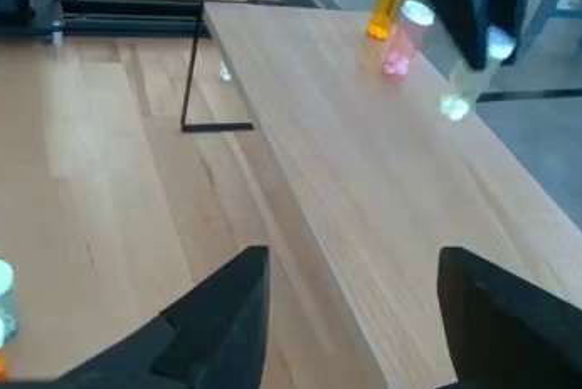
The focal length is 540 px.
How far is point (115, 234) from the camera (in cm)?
46.1
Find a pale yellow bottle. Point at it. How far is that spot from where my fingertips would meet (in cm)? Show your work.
Where the fingertips would meet: at (352, 277), depth ≈ 10.9 cm
Pale yellow bottle: at (471, 81), depth ≈ 36.5 cm
Forward = object depth − fingertip depth = 36.5 − 10.9 = 25.6 cm
Right of the fingertips ≈ 10.6 cm
Down from the fingertips ≈ -8.9 cm
Total distance = √(forward² + right² + down²) = √(25.6² + 10.6² + (-8.9)²) = 29.1 cm
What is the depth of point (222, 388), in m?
0.074
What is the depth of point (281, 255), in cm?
49.0
